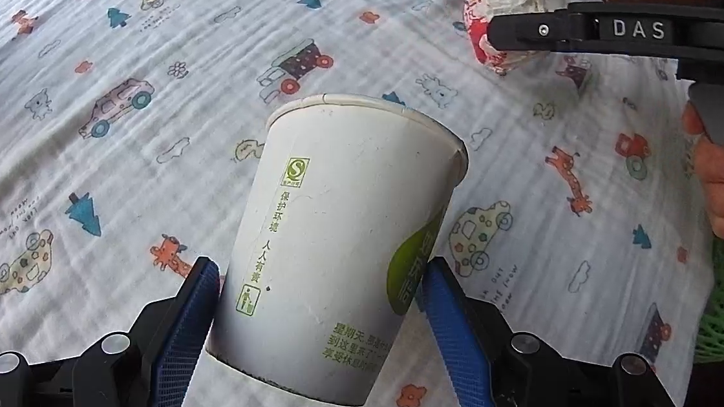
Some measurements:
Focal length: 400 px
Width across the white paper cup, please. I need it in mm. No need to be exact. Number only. 54
